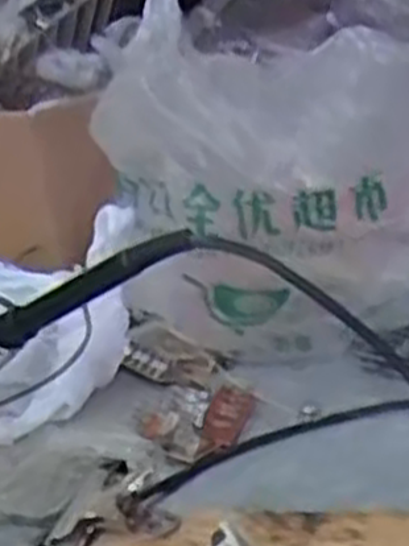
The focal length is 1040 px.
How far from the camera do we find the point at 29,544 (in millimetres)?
468

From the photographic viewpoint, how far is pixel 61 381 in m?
0.585

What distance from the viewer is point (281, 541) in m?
0.393

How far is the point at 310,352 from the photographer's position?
622 mm

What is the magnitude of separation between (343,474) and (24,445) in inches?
6.75

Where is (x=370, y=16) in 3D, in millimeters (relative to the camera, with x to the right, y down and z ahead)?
(134, -207, 855)

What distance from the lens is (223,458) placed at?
53.7 cm

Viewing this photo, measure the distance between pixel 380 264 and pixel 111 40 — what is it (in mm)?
337

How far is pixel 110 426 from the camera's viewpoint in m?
0.579

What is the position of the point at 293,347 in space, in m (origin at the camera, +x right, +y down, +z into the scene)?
(0.054, 0.045, 0.623)

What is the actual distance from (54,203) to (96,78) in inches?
4.68

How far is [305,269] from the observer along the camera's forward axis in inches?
22.32

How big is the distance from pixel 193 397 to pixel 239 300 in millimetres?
66

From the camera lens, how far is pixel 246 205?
53.7 centimetres

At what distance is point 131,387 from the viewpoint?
0.623 m

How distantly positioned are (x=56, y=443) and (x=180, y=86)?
0.205 metres

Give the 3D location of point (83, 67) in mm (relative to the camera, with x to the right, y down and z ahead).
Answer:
(-92, -156, 817)
